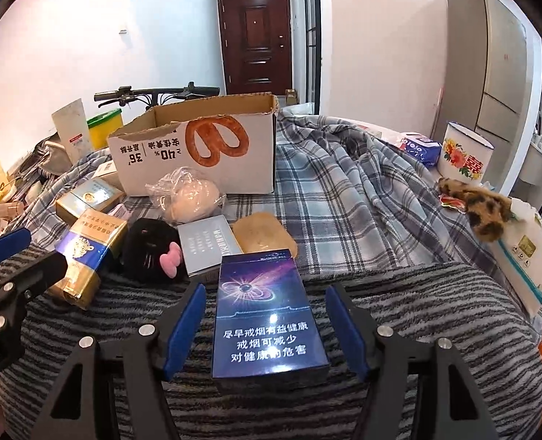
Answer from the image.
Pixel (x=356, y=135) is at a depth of 319 mm.
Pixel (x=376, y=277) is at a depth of 151 mm.
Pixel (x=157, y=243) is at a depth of 162 mm.
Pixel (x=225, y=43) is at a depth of 2960 mm.
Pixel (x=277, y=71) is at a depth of 3376 mm.
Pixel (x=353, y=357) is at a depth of 69 mm.
